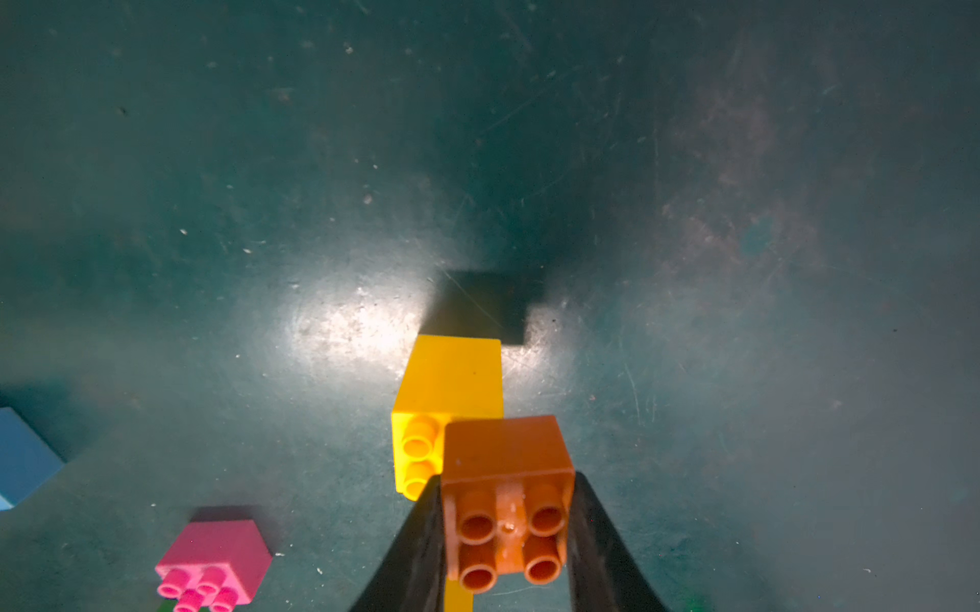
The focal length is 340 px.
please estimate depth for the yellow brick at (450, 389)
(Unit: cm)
about 10.4 cm
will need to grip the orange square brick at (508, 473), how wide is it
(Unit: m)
about 0.028 m
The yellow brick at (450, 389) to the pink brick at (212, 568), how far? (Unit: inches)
about 5.9 in
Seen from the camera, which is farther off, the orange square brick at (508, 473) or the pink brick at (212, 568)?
the pink brick
